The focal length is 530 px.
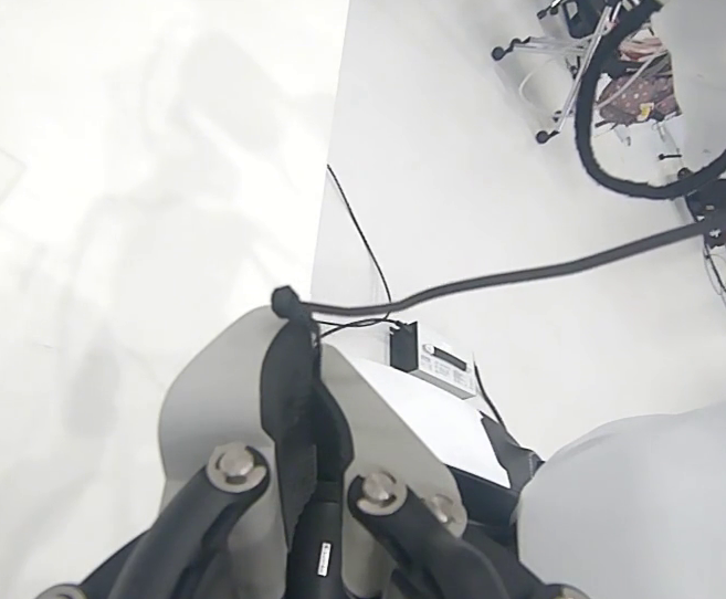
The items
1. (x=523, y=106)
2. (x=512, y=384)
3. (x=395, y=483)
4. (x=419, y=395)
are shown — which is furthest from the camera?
(x=523, y=106)

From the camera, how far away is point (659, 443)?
1.268 feet

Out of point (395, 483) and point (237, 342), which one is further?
point (237, 342)

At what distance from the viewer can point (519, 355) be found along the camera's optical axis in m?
1.95

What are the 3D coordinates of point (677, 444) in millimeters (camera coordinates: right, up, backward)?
(218, -101, -375)

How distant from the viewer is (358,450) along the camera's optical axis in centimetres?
9.7

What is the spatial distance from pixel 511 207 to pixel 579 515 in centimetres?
200.5

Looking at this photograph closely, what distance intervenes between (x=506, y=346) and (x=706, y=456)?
1.58m

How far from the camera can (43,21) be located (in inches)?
10.15

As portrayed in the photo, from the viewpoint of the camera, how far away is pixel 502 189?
2276 millimetres

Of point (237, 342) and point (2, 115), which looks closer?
point (237, 342)

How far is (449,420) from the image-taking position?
806 mm

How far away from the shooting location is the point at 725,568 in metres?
0.30

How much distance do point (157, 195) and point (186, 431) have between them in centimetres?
20.2

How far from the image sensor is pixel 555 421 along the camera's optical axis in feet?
6.39

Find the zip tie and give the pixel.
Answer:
[288, 303]

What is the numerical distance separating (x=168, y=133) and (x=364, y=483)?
0.859 ft

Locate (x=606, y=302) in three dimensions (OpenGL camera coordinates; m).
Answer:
(1.159, -0.019, -2.649)
